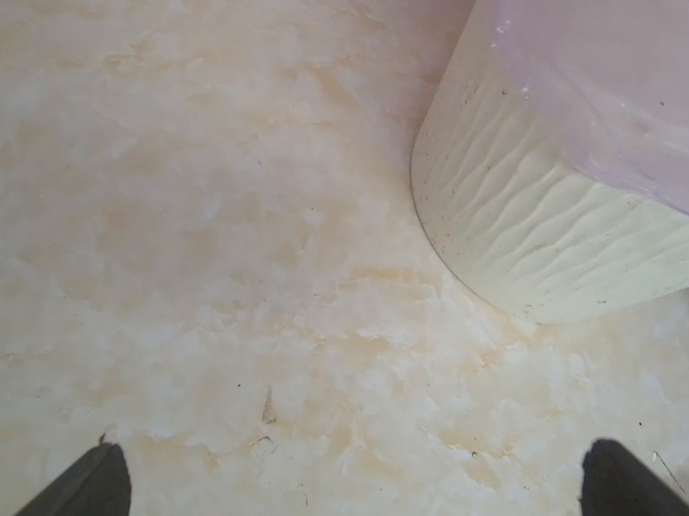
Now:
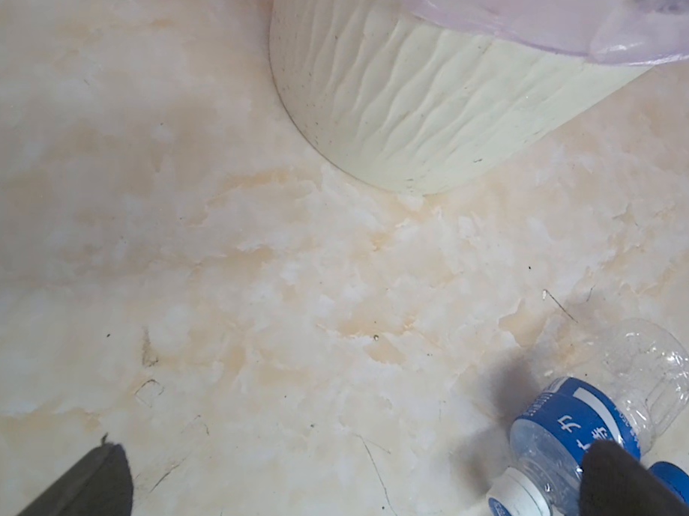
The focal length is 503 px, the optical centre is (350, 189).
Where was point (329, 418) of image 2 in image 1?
out of view
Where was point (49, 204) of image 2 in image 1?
[213, 258]
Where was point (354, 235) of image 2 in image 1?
[465, 346]
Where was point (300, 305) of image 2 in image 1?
[406, 402]
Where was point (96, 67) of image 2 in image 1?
[269, 152]
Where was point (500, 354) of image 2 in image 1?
hidden
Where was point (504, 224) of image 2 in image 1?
[616, 371]
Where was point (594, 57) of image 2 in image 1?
out of view
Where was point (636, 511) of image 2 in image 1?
on the gripper
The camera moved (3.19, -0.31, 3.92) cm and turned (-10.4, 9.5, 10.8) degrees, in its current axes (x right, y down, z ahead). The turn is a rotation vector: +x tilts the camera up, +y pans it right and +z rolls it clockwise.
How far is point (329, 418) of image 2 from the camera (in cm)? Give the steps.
Match in image 1: out of view, so can't triangulate
Depth by eye ≈ 31.4 cm
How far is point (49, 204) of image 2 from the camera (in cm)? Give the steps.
Match in image 1: (213, 258)
Lens distortion: small
Without the rotation = (213, 258) rotated by (10.4, -9.5, -10.8) degrees = (129, 202)
Shift in x = 129 − 49 = 80 px
Pixels from centre = 129 − 350 = -221 px
Depth = (focal length × move right − pixels from centre × move ahead) ÷ shift = (503 × 3.19 − (-221) × 3.92) ÷ 80 = (1604.57 − (-866.32)) ÷ 80 = 2470.89 ÷ 80 = 30.9 cm
